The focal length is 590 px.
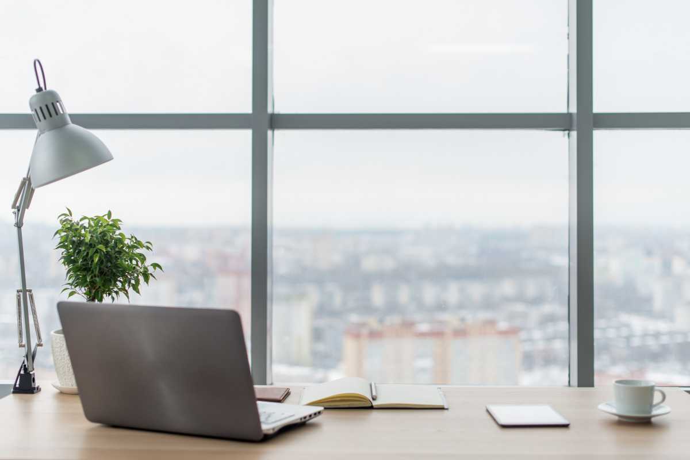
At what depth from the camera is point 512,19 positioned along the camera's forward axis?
7.30 feet

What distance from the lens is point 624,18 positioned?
2211 millimetres

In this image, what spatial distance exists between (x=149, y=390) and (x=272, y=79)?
1347 millimetres

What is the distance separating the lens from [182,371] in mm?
1230

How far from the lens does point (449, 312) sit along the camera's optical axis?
2.24m

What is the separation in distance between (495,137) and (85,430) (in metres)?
1.69

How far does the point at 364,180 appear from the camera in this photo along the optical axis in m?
2.25

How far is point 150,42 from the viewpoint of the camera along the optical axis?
2.27 metres

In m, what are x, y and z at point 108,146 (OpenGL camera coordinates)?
(-0.92, 0.33, -2.29)

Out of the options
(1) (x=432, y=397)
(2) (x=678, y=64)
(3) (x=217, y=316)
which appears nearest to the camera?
(3) (x=217, y=316)

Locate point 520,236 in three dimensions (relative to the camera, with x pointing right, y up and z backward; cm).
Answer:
(67, -3, -223)

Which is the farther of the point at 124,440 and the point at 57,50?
the point at 57,50

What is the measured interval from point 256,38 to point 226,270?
2.87 ft

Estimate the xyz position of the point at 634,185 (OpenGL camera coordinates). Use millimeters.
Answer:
(1093, 168, -2211)

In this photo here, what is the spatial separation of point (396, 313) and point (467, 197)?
521mm

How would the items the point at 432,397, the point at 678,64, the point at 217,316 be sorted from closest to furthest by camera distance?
the point at 217,316
the point at 432,397
the point at 678,64

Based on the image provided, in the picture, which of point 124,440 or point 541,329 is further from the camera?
point 541,329

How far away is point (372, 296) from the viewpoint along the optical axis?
225cm

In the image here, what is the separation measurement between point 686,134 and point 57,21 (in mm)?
2449

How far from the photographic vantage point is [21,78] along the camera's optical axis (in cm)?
230

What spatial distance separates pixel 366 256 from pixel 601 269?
2.91ft

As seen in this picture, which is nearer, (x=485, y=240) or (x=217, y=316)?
(x=217, y=316)

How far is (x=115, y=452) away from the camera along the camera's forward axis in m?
1.17
